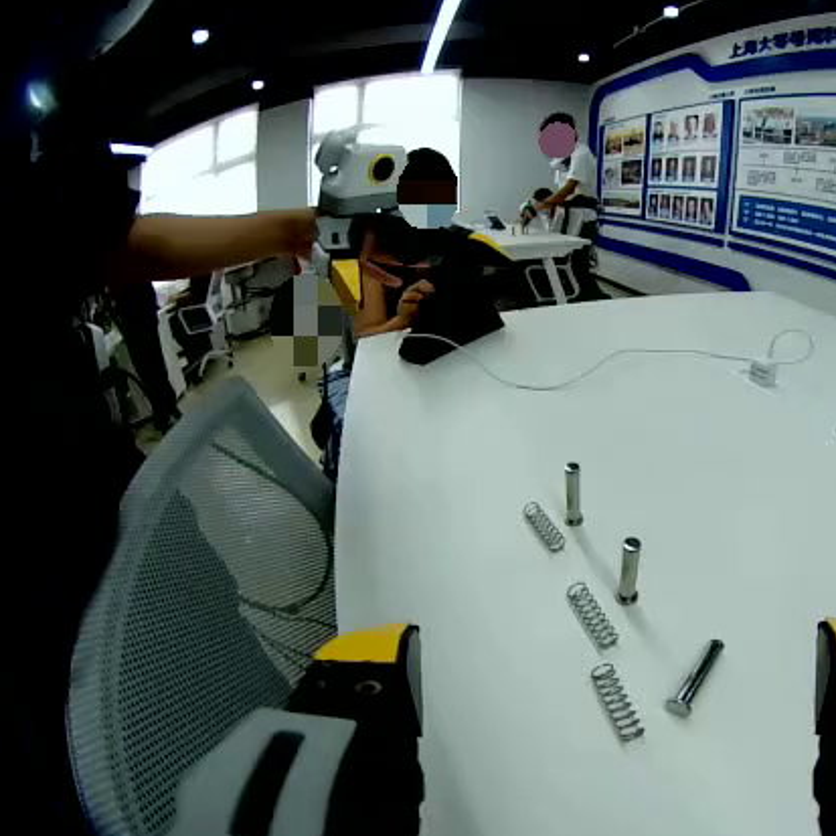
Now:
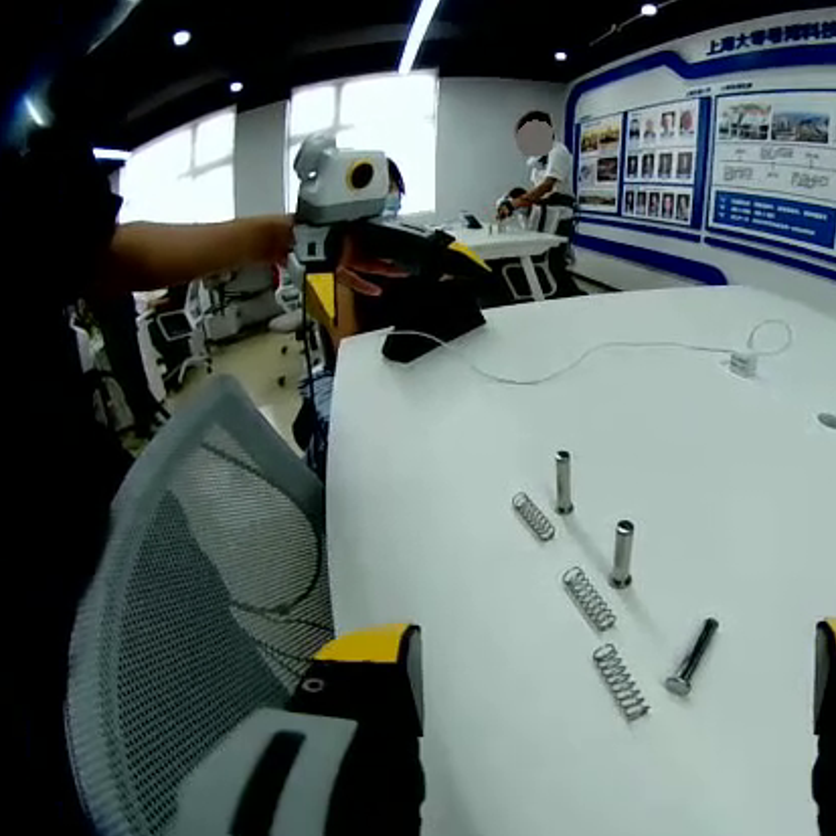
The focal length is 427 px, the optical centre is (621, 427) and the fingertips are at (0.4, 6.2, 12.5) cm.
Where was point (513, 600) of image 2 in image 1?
[518, 611]
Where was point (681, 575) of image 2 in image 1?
[688, 593]
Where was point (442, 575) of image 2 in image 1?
[452, 582]
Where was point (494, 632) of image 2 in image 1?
[498, 643]
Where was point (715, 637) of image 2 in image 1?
[720, 659]
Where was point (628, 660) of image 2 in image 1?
[627, 680]
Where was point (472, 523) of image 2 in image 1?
[483, 530]
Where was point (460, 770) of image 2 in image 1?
[461, 771]
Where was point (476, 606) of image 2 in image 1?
[481, 615]
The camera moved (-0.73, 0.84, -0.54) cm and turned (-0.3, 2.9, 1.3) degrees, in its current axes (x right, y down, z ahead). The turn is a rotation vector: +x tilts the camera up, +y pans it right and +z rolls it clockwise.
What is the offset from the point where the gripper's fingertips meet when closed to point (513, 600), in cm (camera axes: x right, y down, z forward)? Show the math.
Same point in image 1: (518, 611)
Lens distortion: too large to triangulate
Depth ≈ 28.0 cm
Right of the camera ≈ -7.7 cm
Down from the camera ≈ 12.3 cm
From the fingertips = (right, down, depth) − fingertips = (-7.7, 12.3, 28.0) − (0.4, 6.2, 12.5) = (-8.1, 6.1, 15.5) cm
Would closing now pinch that exact spot? no
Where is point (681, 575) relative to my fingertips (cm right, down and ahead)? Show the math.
Same point in image 1: (688, 593)
Lens distortion: too large to triangulate
Depth ≈ 30.9 cm
Right of the camera ≈ 4.6 cm
Down from the camera ≈ 11.2 cm
From the fingertips = (right, down, depth) − fingertips = (4.6, 11.2, 30.9) − (0.4, 6.2, 12.5) = (4.2, 5.0, 18.4) cm
Would closing now pinch that exact spot? no
